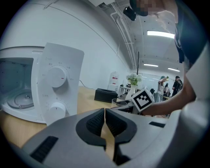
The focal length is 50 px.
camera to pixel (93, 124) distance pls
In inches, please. ~2.6 inches
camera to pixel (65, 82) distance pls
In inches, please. ~3.6 inches
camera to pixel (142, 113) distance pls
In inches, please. ~6.4 inches
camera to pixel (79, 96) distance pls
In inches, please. ~17.4 inches
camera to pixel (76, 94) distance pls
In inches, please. ~4.4 inches
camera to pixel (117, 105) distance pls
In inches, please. ~8.7 inches
